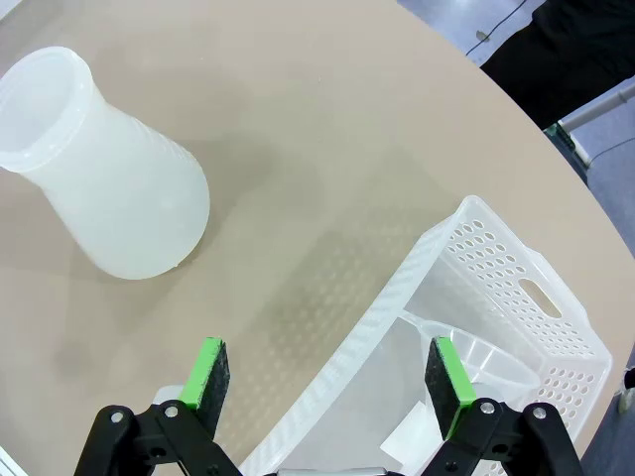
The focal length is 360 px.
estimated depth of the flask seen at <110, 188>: 5.4 in
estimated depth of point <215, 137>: 10.6 in
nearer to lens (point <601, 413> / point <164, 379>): Point <164, 379>
